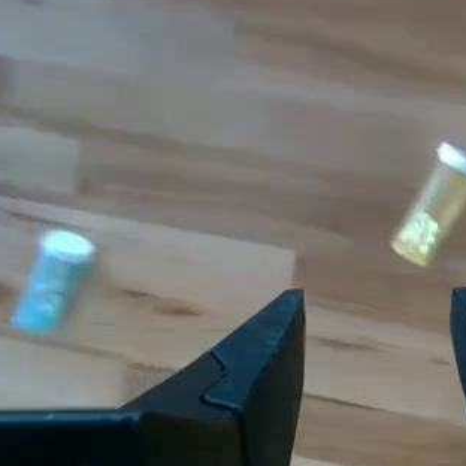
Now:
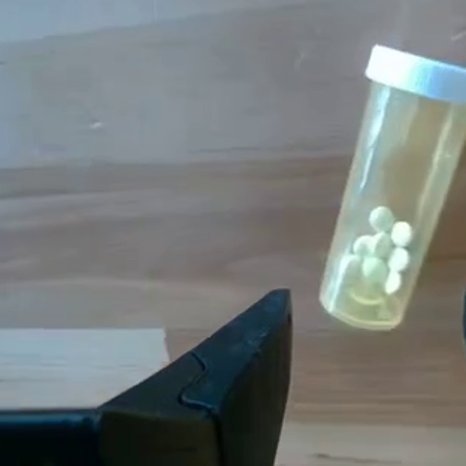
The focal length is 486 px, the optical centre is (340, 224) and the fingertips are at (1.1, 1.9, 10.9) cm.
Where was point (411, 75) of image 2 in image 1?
[456, 162]
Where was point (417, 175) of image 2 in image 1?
[446, 205]
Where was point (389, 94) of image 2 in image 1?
[444, 167]
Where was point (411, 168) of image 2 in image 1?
[444, 201]
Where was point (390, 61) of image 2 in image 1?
[449, 154]
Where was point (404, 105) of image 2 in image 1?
[449, 173]
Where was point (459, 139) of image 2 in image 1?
out of view
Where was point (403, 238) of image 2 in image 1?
[433, 230]
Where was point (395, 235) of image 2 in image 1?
[429, 227]
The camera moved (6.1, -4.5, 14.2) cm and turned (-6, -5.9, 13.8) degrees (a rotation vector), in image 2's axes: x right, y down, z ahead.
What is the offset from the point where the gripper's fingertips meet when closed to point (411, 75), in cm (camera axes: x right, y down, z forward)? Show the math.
Same point in image 1: (456, 162)
Lens distortion: small
With the camera's turn undone = (456, 162) rotated by (6, 5.9, -13.8) degrees = (488, 74)
Shift in x = 488 - 411 = 77 px
Pixels from centre = 488 - 340 = 148 px
Depth = (focal length * move right - pixels from centre * move ahead) / shift = (486 * 6.1 - 148 * 14.2) / 77 = (2964.6 - 2101.6) / 77 = 863 / 77 = 11.2 cm
Right of the camera = (x - centre x) * depth / focal length = (411 - 340) * 11.2 / 486 = 1.6 cm
Down from the camera = (y - centre y) * depth / focal length = (75 - 224) * 11.2 / 486 = -3.4 cm
Offset = (right, down, depth) - fingertips = (1.6, -3.4, 11.2) - (1.1, 1.9, 10.9) = (0.5, -5.3, 0.3) cm
Between the fingers? no
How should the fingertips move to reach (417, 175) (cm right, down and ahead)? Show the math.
Same point in image 1: (446, 205)
Lens distortion: small
With the camera's turn undone = (446, 205) rotated by (6, 5.9, -13.8) degrees = (487, 121)
Shift in x = 487 - 417 = 70 px
Pixels from centre = 487 - 340 = 147 px
Depth = (focal length * move right - pixels from centre * move ahead) / shift = (486 * 6.1 - 147 * 14.2) / 70 = (2964.6 - 2087.4) / 70 = 877.2 / 70 = 12.5 cm
Right of the camera = (x - centre x) * depth / focal length = (417 - 340) * 12.5 / 486 = 2.0 cm
Down from the camera = (y - centre y) * depth / focal length = (175 - 224) * 12.5 / 486 = -1.3 cm
Offset = (right, down, depth) - fingertips = (2.0, -1.3, 12.5) - (1.1, 1.9, 10.9) = (0.9, -3.2, 1.6) cm
Between the fingers? no
